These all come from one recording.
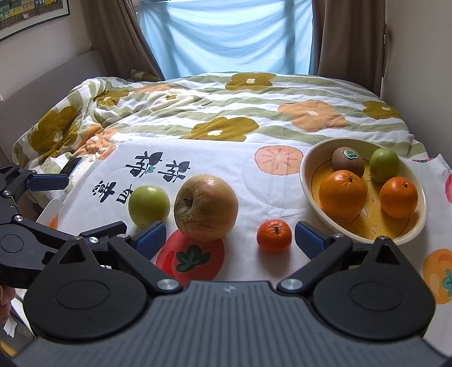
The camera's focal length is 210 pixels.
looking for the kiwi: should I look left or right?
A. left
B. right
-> B
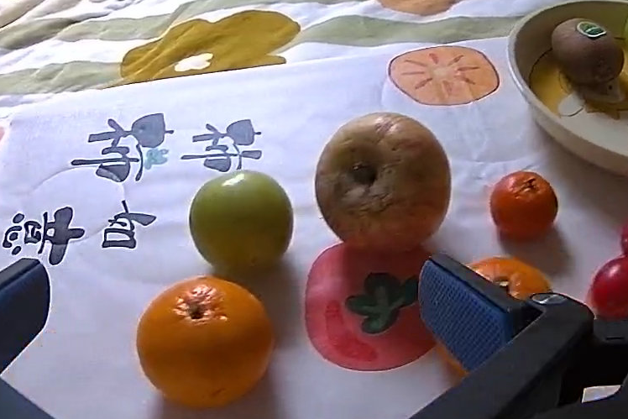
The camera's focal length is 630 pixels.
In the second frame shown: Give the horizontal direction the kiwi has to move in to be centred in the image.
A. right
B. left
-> B
